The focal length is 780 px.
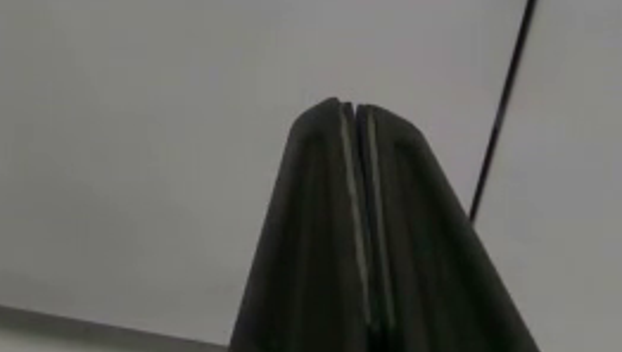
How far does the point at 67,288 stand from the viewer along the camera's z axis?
682 millimetres

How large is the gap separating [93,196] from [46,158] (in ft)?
0.16

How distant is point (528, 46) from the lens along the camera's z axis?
0.40 m

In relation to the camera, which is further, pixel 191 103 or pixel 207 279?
pixel 207 279

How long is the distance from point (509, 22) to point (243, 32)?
137 mm

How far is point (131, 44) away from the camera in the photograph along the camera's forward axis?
430 mm

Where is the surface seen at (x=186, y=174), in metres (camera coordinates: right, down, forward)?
(-0.083, 0.000, 0.522)

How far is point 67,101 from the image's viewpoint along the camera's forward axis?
1.564 ft

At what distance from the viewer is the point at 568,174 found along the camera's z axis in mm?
474

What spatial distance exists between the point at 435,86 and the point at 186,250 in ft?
0.86

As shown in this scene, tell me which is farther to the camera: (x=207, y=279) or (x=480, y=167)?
(x=207, y=279)

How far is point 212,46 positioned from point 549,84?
0.18m

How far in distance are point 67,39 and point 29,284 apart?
1.051 feet

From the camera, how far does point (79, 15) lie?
0.42 metres

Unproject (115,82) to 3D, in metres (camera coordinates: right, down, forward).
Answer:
(-0.115, -0.055, 0.457)

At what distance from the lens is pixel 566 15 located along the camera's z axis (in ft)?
1.25

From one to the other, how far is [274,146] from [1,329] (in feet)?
1.50

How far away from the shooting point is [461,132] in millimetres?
456

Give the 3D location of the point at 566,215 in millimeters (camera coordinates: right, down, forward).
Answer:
(164, 26, 506)

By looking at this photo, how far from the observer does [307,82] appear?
43.8 centimetres
